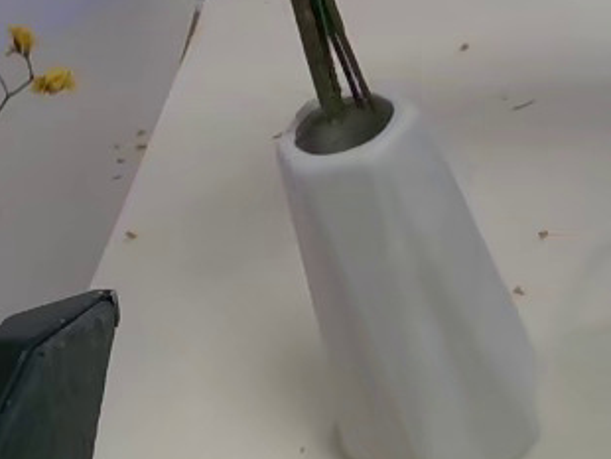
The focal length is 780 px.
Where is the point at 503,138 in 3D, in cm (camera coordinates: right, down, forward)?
(11.0, -5.0, 43.2)

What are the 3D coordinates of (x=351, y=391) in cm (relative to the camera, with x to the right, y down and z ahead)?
(1.6, 5.6, 26.6)

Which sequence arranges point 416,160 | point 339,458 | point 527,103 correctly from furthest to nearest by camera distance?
point 527,103 → point 339,458 → point 416,160

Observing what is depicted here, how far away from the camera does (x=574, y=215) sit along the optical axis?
369 millimetres

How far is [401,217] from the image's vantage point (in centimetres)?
21.7

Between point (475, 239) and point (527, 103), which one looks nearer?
point (475, 239)

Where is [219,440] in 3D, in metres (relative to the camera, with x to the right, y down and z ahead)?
(-0.037, 0.092, 0.331)

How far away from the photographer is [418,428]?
0.260 metres

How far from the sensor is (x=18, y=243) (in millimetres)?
506

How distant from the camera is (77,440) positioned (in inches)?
3.36

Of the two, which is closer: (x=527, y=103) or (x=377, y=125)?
(x=377, y=125)

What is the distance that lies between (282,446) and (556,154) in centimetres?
21.1

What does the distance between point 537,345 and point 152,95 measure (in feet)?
1.336

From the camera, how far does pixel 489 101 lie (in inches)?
18.32

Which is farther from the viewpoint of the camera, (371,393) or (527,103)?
(527,103)

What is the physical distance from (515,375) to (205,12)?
565mm

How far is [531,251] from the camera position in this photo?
360 mm

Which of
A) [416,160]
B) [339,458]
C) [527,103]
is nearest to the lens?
[416,160]

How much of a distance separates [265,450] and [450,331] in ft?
0.395

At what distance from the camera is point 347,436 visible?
0.948 ft

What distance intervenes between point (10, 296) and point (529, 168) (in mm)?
306

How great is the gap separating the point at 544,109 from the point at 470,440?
241 millimetres

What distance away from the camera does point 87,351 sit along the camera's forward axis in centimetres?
9.1
